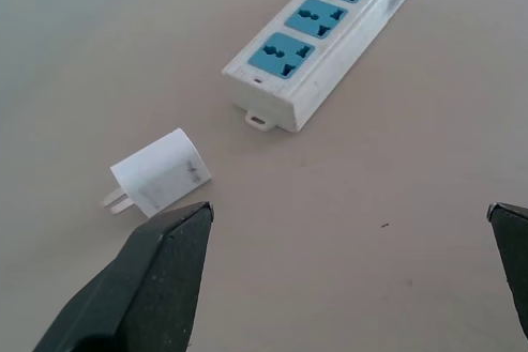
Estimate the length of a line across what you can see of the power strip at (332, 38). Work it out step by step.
Physical span ≈ 6.2 cm
Edges: (292, 0), (355, 60)
Span in the image = √((355 - 292)² + (60 - 0)²) = 87 px
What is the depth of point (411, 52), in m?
0.308
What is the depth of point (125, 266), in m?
0.069
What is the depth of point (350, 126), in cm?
27.9
